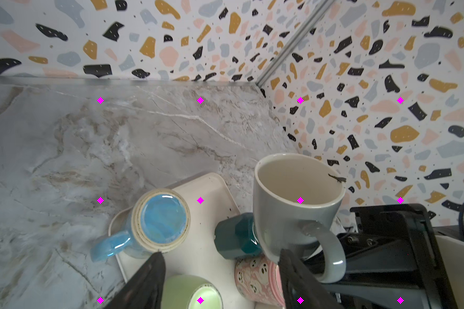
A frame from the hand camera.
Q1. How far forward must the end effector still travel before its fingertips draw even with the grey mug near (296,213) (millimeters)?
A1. 51 mm

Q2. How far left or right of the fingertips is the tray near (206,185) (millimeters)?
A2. 38 mm to the left

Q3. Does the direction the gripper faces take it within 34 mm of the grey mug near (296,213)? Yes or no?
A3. No

